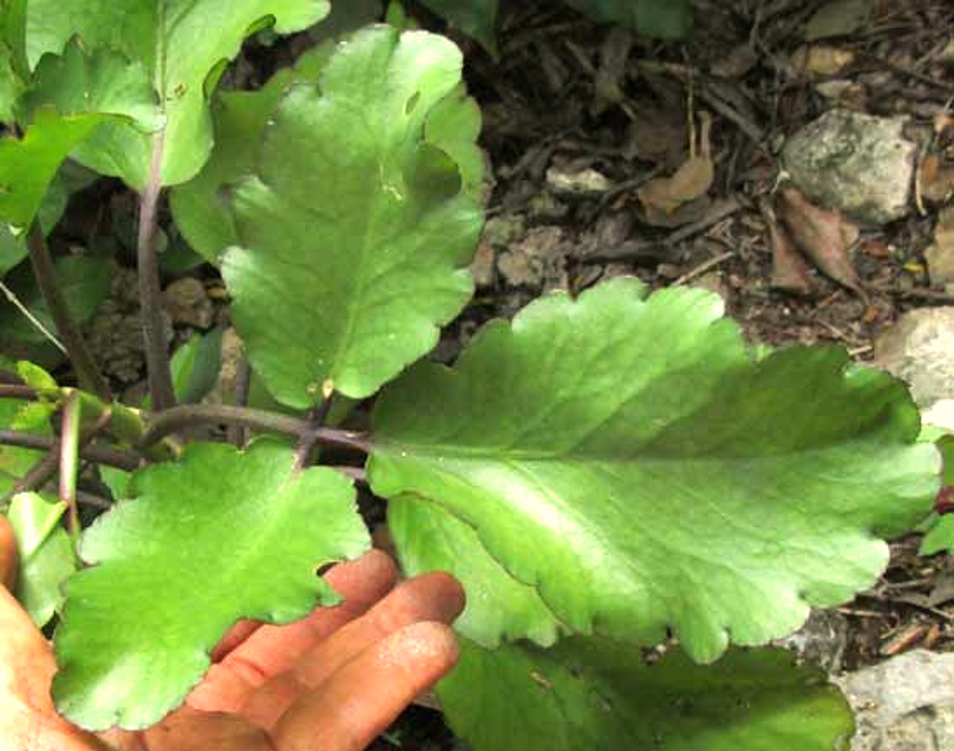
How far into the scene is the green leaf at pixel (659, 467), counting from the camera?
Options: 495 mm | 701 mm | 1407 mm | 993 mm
495 mm
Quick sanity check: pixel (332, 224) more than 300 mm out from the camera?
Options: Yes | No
Yes
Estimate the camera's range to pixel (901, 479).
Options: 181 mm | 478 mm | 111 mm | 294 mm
478 mm
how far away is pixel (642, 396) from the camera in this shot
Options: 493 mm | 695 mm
493 mm
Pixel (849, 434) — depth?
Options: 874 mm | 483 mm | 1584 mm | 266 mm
483 mm
